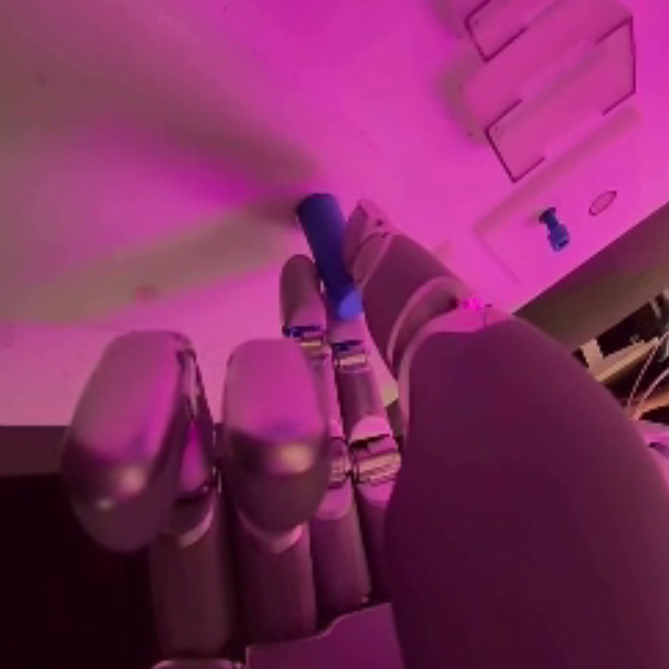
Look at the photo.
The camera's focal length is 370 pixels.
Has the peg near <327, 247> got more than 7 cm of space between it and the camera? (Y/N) Y
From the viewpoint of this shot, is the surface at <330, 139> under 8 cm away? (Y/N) N
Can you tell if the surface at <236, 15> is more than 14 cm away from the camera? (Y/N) N
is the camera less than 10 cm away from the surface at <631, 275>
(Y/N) N
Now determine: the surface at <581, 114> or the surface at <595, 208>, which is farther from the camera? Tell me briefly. The surface at <595, 208> is farther.
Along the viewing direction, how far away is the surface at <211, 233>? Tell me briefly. Roughly 15.0 cm.
